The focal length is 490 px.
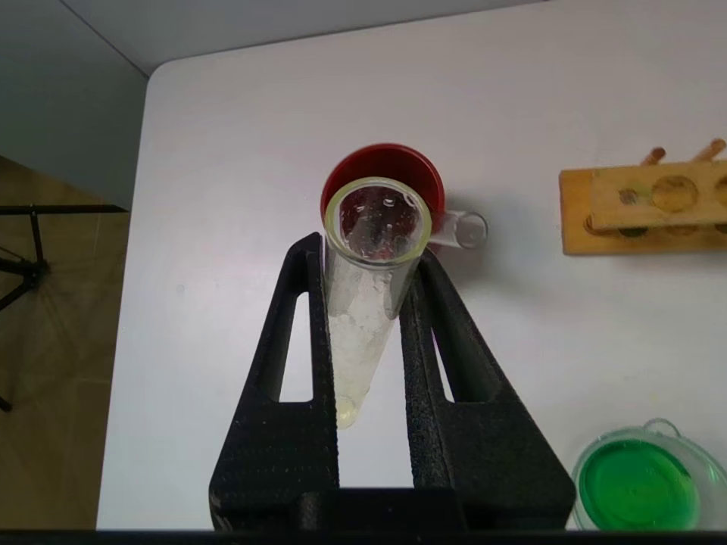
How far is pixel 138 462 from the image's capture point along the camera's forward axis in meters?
0.426

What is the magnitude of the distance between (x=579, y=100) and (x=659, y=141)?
66 mm

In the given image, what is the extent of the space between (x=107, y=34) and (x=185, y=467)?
16.58 inches

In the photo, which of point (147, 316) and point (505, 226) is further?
point (147, 316)

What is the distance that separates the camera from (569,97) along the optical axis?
40.8cm

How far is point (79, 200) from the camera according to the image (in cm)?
148.6

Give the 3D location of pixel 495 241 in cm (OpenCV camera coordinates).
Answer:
(10.4, -2.4, 39.8)

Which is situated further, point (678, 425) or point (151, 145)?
point (151, 145)

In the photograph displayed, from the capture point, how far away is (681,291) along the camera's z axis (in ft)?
1.201

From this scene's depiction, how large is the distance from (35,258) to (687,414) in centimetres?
168.3

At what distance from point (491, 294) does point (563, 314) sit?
53 millimetres

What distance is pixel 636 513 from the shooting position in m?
0.344

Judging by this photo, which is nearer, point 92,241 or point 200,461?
point 200,461

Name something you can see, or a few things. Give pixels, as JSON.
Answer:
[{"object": "clear tube", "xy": [462, 228]}]

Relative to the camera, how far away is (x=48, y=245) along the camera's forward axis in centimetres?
148.7

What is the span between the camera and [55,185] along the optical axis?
4.997 feet

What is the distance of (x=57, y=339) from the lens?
1403 mm

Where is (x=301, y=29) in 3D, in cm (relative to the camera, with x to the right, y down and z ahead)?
(-5.9, -23.3, 46.0)
